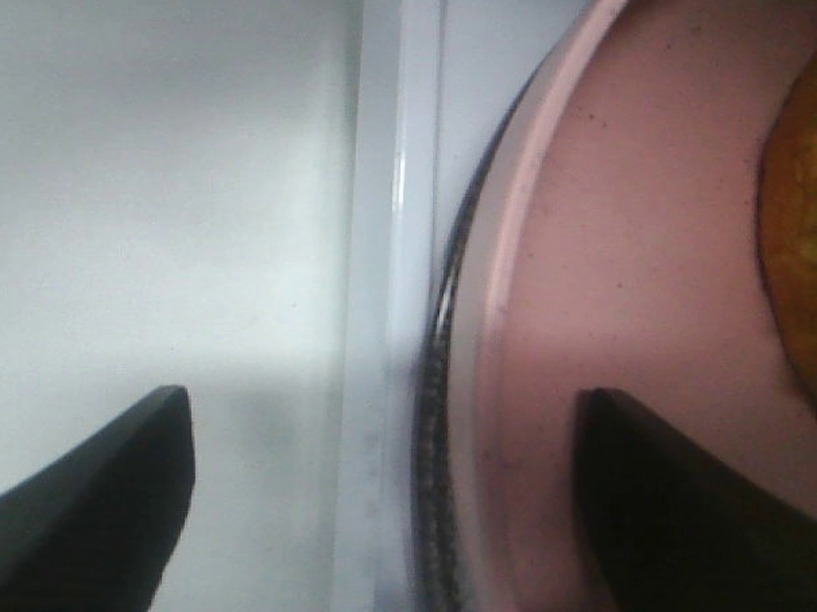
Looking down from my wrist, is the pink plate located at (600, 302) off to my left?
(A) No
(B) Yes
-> (A)
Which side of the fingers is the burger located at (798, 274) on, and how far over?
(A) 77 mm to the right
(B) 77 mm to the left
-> (A)
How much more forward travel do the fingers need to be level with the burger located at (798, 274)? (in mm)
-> 14 mm.
